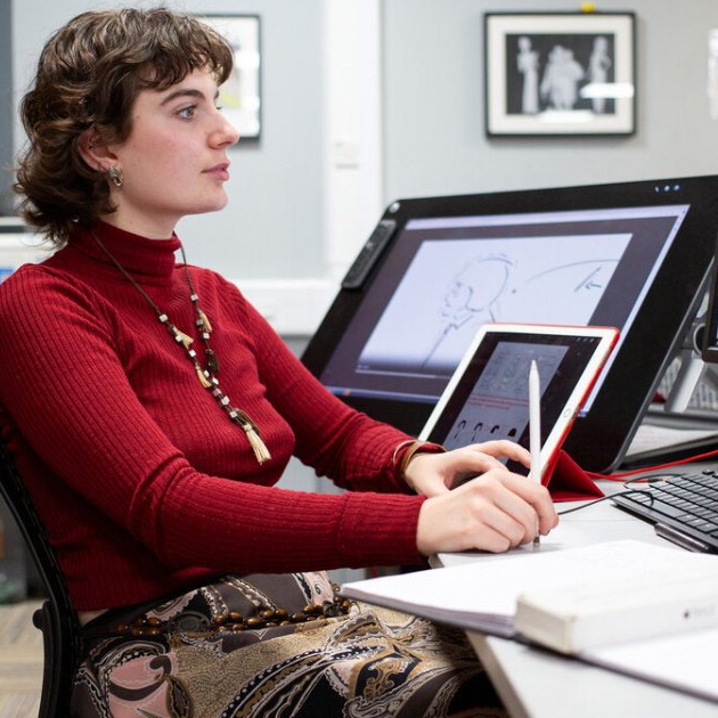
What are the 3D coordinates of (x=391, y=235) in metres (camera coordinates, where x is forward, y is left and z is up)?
(1.80, -0.05, 0.21)

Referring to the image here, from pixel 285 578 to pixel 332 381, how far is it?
588 mm

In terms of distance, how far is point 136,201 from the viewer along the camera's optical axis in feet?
4.18

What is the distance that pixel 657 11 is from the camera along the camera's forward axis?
370cm

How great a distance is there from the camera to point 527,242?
1.55 meters

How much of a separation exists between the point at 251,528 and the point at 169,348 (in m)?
0.32

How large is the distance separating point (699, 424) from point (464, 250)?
44 cm

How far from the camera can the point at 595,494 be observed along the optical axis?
1157mm

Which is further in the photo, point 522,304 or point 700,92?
point 700,92

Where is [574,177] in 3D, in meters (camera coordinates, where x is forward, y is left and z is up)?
(3.72, -0.75, 0.63)

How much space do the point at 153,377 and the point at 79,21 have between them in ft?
1.50

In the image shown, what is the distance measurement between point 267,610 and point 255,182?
276 centimetres

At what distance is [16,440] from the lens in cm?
108

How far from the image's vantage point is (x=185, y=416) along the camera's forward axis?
117cm

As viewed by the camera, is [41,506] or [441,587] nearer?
[441,587]

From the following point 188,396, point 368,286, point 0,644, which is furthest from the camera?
point 0,644

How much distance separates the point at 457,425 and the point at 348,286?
21.1 inches

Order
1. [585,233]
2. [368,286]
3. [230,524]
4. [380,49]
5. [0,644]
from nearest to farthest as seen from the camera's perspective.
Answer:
[230,524], [585,233], [368,286], [0,644], [380,49]

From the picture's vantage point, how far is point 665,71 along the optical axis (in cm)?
371

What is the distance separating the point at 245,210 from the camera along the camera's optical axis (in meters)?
3.70

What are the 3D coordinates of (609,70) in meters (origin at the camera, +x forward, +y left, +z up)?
(3.68, -0.86, 1.00)

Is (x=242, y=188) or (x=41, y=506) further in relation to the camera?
(x=242, y=188)

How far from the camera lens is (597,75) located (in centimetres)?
368
